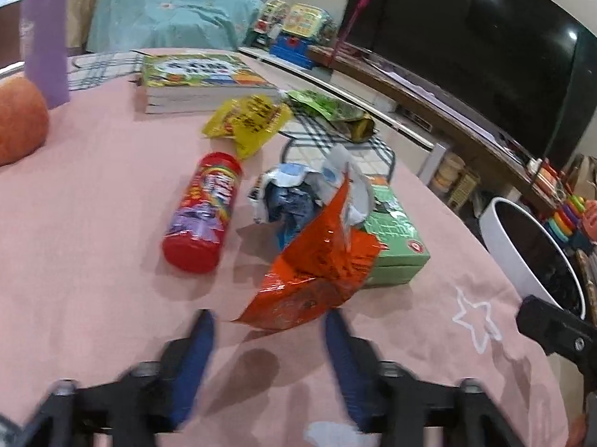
Scanning the photo from its right edge to its left, does the centre come before or after the red snack tube?
A. before
B. after
A.
After rotating the frame by 180°, which direction from the red snack tube, left or right, would you look to find the orange snack wrapper near <314, 272>?
A. left
B. right
A.
Would cropping away the left half of this picture keep the green carton near <398, 234> in view?
A. yes
B. no
A.
